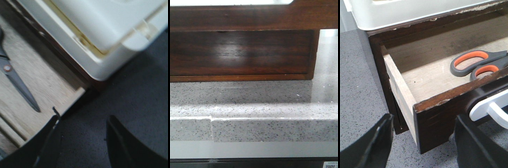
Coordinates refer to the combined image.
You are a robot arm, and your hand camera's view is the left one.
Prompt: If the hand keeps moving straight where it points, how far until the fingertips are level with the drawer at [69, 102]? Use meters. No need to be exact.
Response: 0.10 meters

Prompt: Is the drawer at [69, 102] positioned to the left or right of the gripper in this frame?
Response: left

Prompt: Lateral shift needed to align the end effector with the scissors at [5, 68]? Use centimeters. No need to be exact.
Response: 12 centimeters to the left

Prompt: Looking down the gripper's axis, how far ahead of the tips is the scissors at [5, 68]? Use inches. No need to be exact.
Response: 6 inches

